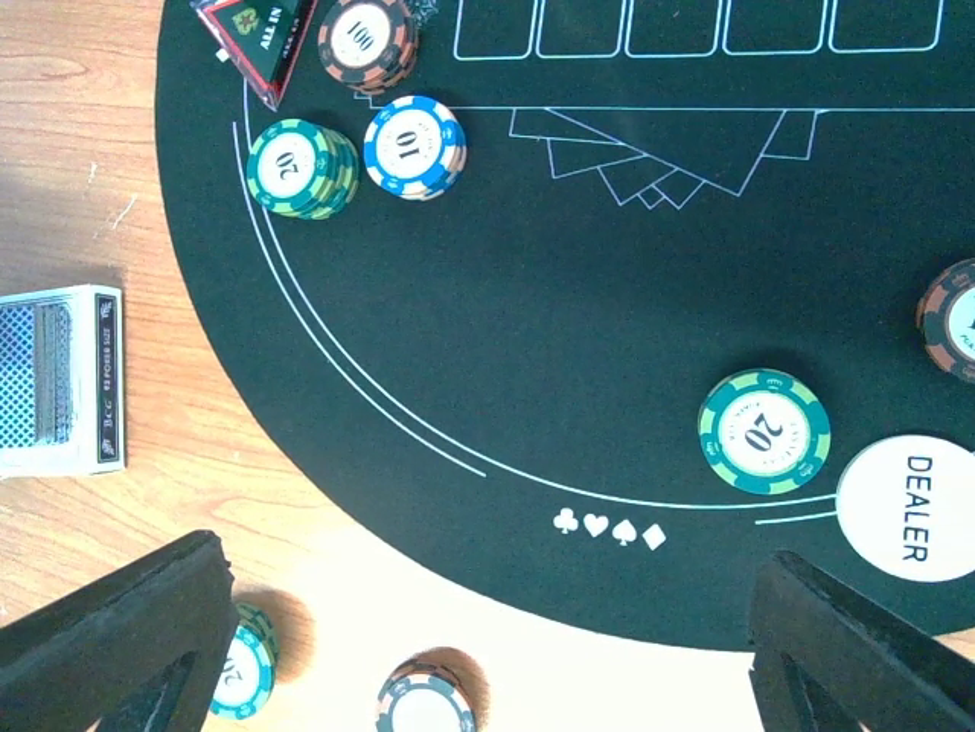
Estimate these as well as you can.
**Question:** If I tell you to grab whichever is farther right in the image, which do you take, the blue-white chip seen at (415, 147) or the white DEALER disc?
**Answer:** The white DEALER disc

**Question:** After a left-right flip of the picture, where would the blue-white chip seen at (415, 147) sit relative to the white DEALER disc: left or right?
**Answer:** Right

